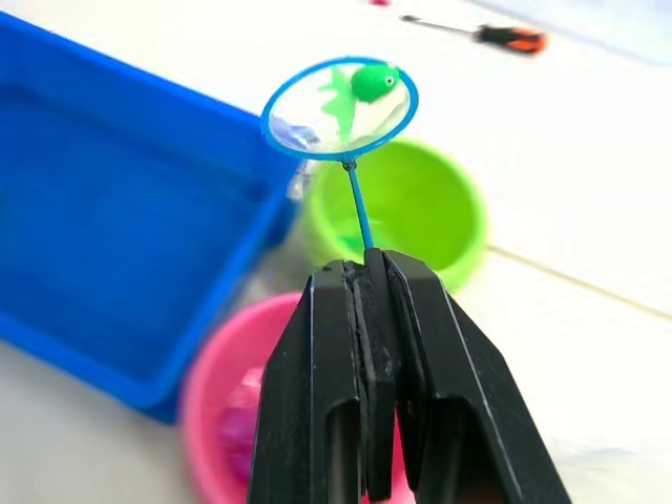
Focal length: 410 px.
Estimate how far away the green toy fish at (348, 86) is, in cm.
20.1
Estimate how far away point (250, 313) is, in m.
0.222
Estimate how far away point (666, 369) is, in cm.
31.7
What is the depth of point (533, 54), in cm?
53.4
